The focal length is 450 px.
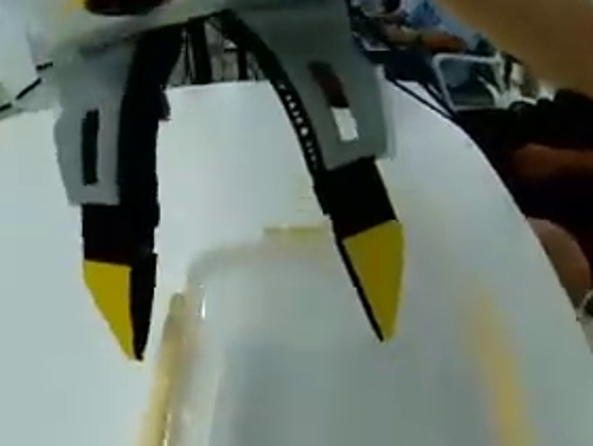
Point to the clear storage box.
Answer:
(328, 428)

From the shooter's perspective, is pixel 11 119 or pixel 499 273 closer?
pixel 499 273

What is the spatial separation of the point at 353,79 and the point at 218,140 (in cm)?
36.8

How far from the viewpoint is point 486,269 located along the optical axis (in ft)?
0.999

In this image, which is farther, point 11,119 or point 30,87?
point 30,87

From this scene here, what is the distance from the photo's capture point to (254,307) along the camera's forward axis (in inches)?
10.94

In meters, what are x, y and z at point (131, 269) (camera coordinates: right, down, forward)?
(-0.058, 0.015, 0.150)

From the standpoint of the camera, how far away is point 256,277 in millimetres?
300

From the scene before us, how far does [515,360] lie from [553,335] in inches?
1.63

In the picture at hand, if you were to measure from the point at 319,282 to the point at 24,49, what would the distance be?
13.901 feet

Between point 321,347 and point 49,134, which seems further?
point 49,134

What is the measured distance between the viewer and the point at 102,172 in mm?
139

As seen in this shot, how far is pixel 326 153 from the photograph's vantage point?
0.137 metres

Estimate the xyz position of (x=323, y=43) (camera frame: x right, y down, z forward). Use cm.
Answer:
(0.9, -5.4, 12.7)

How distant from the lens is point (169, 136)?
500 mm

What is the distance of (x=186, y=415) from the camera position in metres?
0.214

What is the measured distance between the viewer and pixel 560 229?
715 mm

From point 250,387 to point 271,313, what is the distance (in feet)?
0.182
